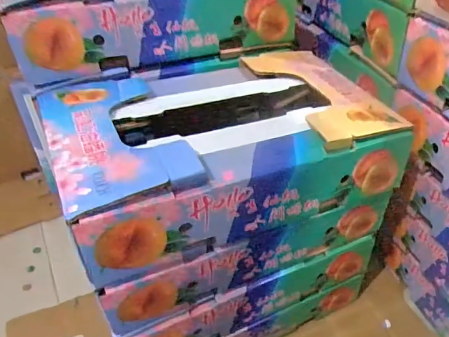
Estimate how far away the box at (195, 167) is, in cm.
54.1
